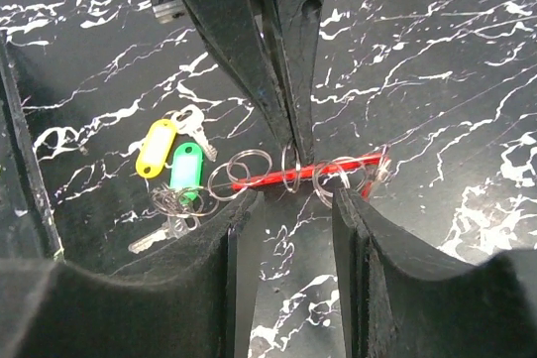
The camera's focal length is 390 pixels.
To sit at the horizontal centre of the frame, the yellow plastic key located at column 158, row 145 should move right.
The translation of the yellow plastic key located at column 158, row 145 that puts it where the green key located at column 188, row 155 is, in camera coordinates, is 2.5 cm right, 0.8 cm down and 0.3 cm back.
